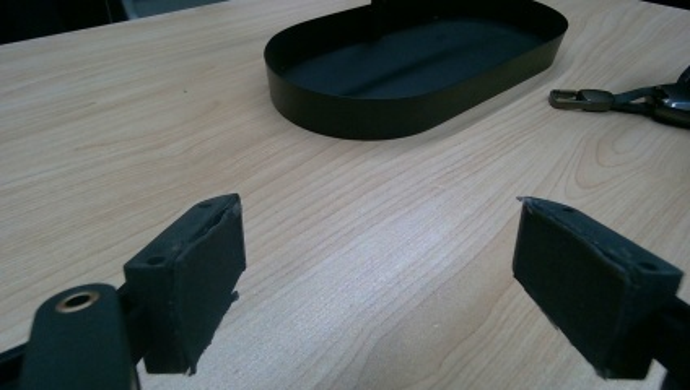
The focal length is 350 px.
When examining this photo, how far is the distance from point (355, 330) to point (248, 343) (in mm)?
43

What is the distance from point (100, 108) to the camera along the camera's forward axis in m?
0.265

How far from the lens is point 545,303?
0.267 ft

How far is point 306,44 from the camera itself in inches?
12.27

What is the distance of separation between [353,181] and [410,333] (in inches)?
3.70

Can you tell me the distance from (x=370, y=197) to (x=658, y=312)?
144 mm

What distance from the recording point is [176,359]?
0.223ft

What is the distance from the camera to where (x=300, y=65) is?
0.308 meters

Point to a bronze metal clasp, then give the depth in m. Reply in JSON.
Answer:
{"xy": [580, 98], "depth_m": 0.264}

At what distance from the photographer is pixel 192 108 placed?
0.265 m

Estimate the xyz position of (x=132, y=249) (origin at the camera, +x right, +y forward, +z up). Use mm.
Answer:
(-104, 171, -26)

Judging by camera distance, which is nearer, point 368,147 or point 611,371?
point 611,371

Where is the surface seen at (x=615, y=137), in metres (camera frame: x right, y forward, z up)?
(0.185, 0.239, 0.040)

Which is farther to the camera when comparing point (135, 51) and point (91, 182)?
point (135, 51)

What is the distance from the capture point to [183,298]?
0.067 m

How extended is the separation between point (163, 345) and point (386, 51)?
321mm

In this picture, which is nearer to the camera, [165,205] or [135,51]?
[165,205]

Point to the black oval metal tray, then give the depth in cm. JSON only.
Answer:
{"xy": [407, 73], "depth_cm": 30.0}

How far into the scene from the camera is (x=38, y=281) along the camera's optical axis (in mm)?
159
